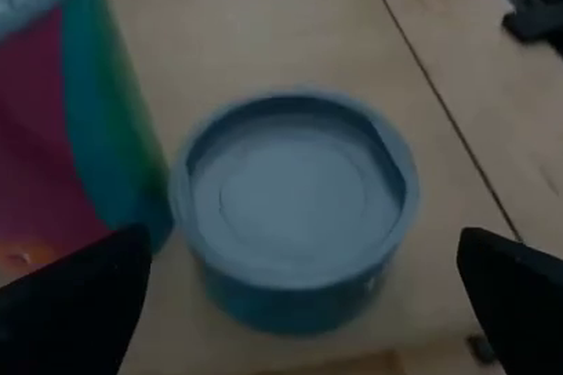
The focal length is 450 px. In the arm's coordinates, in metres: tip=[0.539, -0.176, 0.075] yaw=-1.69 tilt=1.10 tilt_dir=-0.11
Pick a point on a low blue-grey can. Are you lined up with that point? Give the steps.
Low blue-grey can: at (293, 203)
Spot straight below the gripper: (316, 254)
Error right in the picture: about -0.005 m
Error up in the picture: about 0.016 m
Picture right, in the arm's axes = (cos(yaw), sin(yaw)) = (cos(-1.69), sin(-1.69)) = (-0.119, -0.993)
Picture up, in the arm's axes = (-sin(yaw), cos(yaw)) = (0.993, -0.119)
Move = error right * picture right + error up * picture up = -0.005 * (-0.119, -0.993) + 0.016 * (0.993, -0.119) = (0.016, 0.003) m
Goal = tip + move = (0.539, -0.176) + (0.016, 0.003) = (0.555, -0.173) m
Length of the move = sqrt(0.016^2 + 0.003^2) = 0.016 m
Lined up (within 0.02 m)? 0.016 < 0.02, so yes
